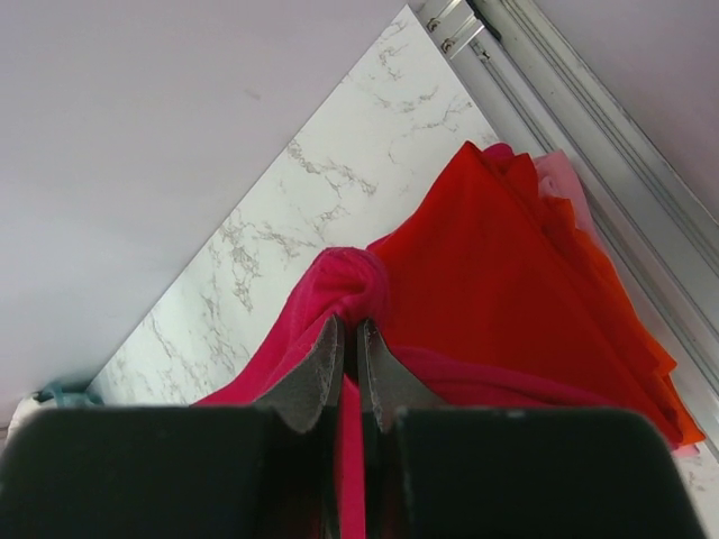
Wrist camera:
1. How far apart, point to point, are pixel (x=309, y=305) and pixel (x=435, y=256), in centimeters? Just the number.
17.7
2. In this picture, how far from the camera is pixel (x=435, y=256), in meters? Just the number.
0.315
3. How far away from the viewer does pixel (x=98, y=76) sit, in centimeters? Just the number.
36.0
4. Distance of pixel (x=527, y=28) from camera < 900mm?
yes
